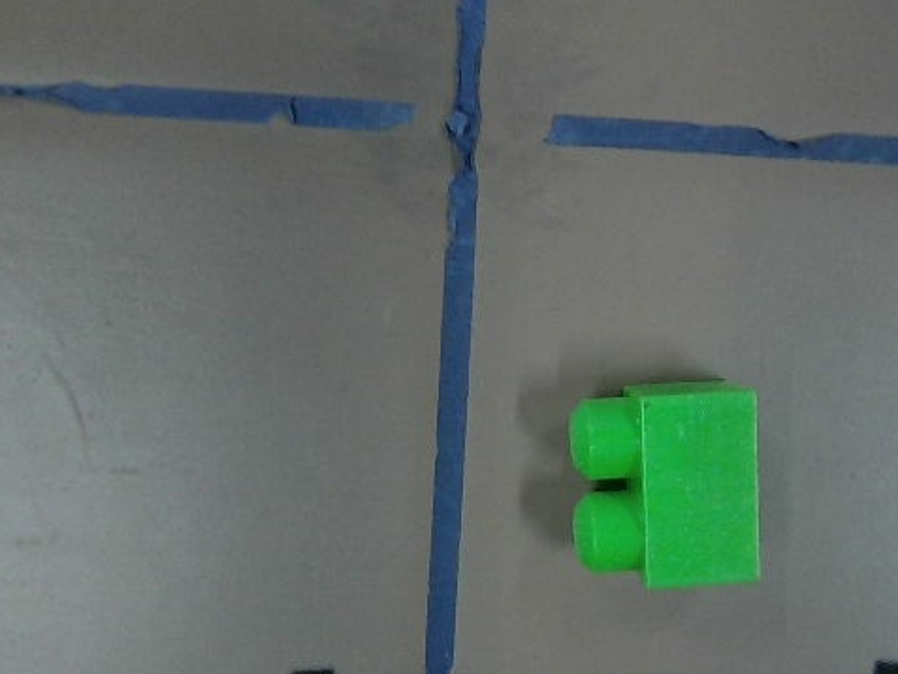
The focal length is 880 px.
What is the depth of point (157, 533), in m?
0.302
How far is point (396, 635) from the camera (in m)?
0.312
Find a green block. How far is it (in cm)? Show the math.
Position in the image: (674, 441)
Endpoints: (662, 385), (668, 586)
Size in pixels = √((668 - 662)² + (586 - 385)²) = 201 px
Actual size ≈ 6.4 cm
Depth = focal length · actual size / size in pixels = 880 · 6.4 / 201 = 28.0 cm
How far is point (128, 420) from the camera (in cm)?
29.8
